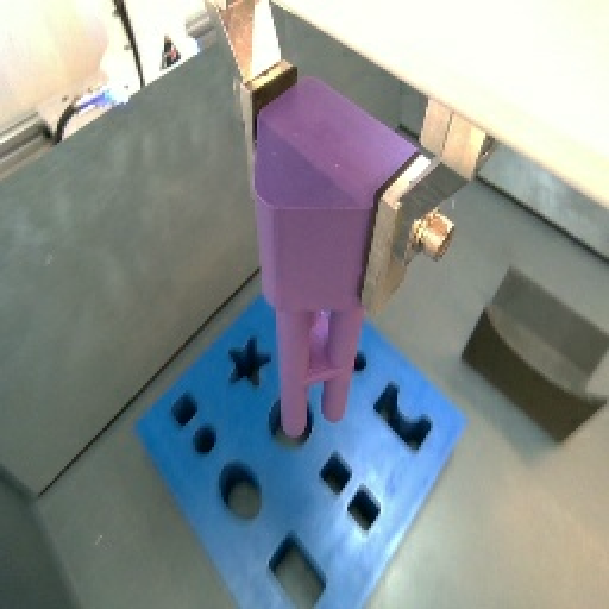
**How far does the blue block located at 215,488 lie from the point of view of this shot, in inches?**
13.2

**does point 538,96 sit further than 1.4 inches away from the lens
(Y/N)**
Y

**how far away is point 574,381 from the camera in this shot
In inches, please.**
16.6

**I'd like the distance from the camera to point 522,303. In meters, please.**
0.455

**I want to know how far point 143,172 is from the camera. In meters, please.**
0.421

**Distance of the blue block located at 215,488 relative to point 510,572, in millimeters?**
281

